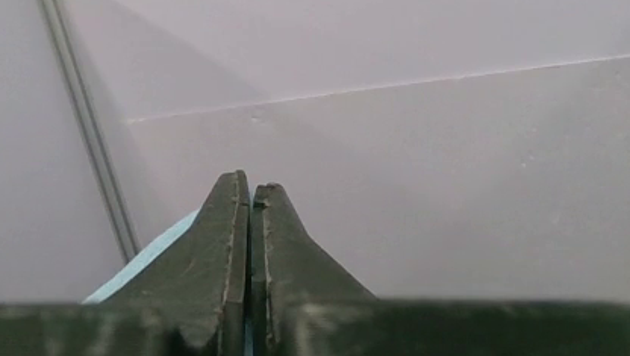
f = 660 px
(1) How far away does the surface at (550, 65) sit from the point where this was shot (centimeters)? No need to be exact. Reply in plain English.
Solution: It's 79 centimetres away.
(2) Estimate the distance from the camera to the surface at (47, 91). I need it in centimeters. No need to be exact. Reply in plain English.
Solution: Its depth is about 111 centimetres.
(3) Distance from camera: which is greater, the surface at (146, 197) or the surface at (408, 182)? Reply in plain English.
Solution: Farther: the surface at (146, 197)
